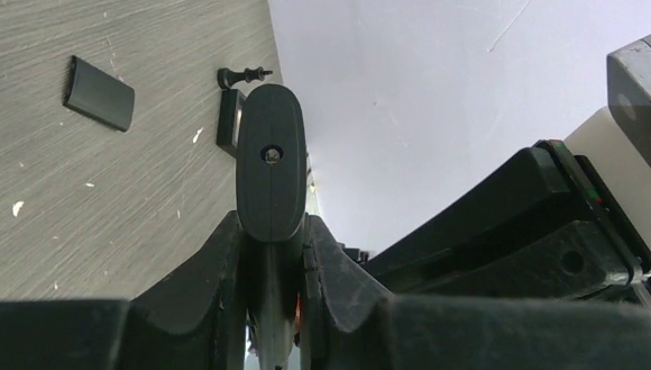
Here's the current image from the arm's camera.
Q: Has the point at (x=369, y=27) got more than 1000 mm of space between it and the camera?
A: no
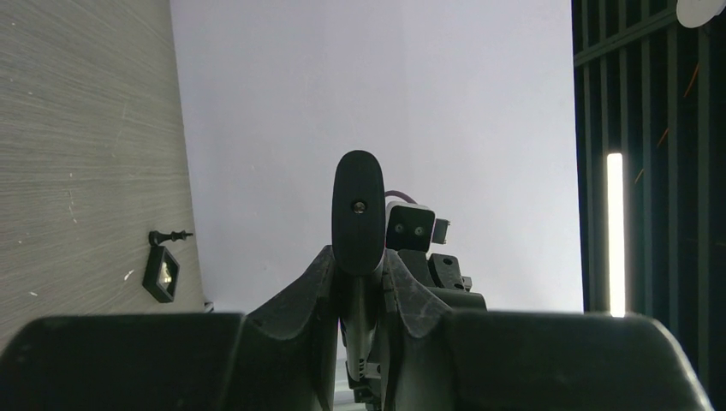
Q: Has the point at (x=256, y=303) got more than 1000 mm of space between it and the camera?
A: no
